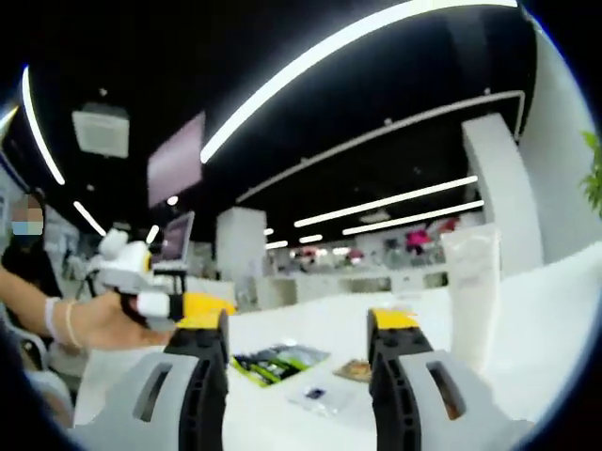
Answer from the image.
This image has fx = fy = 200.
Guess how far the spot at pixel (x=453, y=275) is from the lens.
0.14 m
Guess how far the spot at pixel (x=271, y=58) is from the lens.
1.44 m
Guess how far the spot at pixel (x=308, y=278) is from the lens.
2.90 m
Guess how far the spot at pixel (x=338, y=384) is from the lens.
0.21 m
Guess how far the spot at pixel (x=263, y=253) is from the lens.
4.64 m
